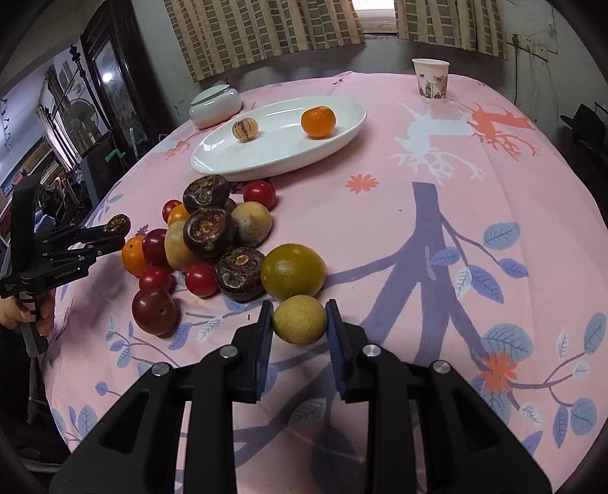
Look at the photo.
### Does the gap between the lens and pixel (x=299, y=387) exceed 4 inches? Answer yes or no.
yes

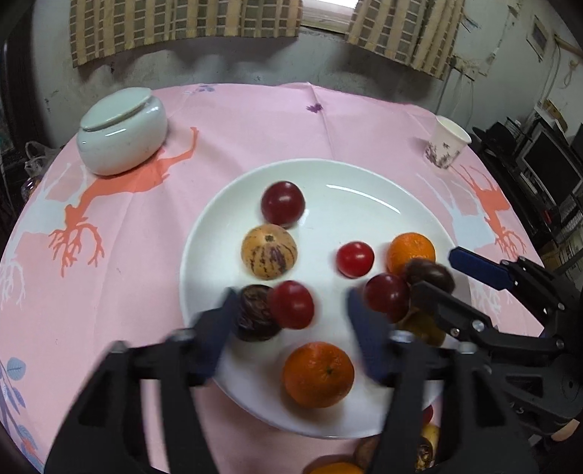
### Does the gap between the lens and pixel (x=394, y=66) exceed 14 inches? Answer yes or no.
yes

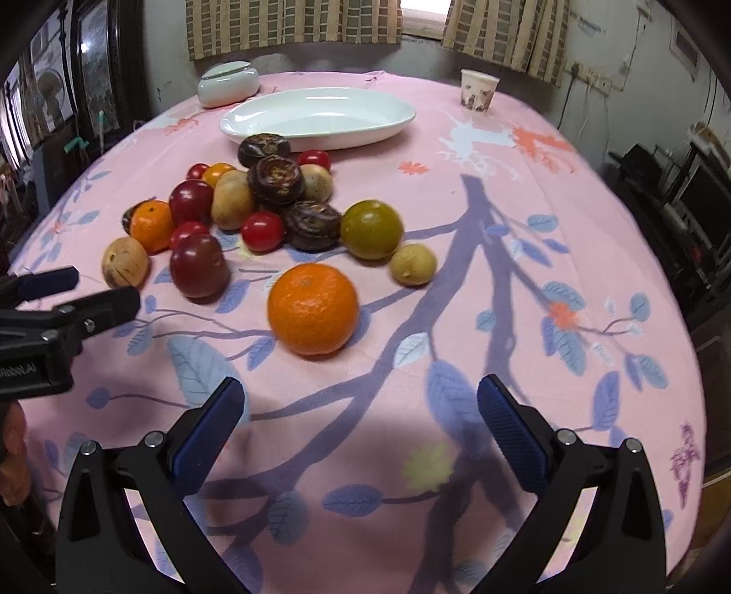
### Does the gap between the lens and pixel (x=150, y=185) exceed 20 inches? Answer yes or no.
no

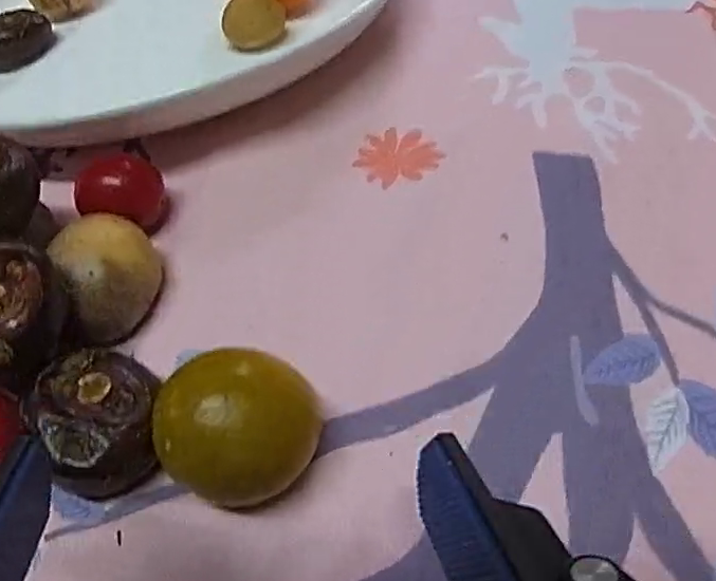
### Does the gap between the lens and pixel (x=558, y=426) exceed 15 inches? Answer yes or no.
no

